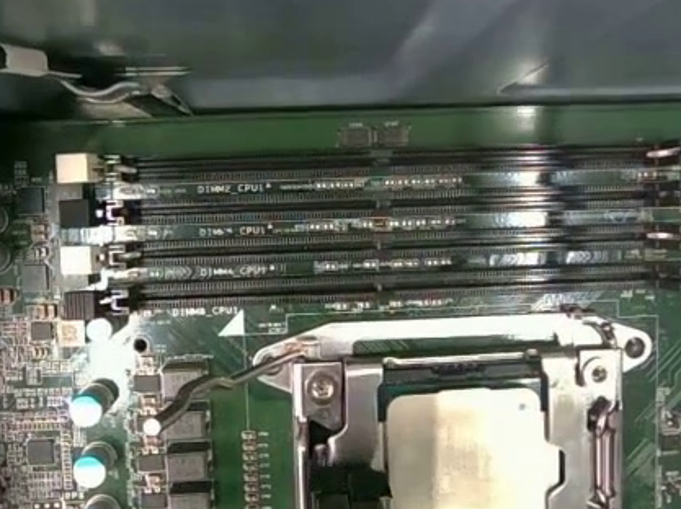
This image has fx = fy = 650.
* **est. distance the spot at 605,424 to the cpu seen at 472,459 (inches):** 1.4
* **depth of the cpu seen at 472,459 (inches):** 6.4
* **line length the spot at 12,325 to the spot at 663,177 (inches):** 6.6
